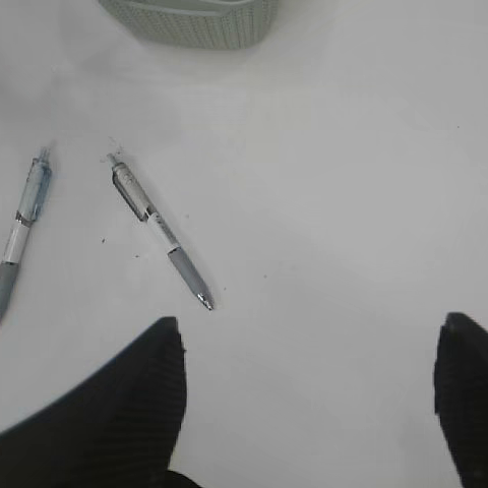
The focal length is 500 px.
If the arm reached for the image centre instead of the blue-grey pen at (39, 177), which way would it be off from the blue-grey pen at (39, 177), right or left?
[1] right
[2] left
[1]

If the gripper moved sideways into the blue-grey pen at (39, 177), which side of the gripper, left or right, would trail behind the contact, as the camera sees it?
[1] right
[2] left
[1]

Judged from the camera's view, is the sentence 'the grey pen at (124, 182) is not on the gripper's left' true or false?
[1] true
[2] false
[2]

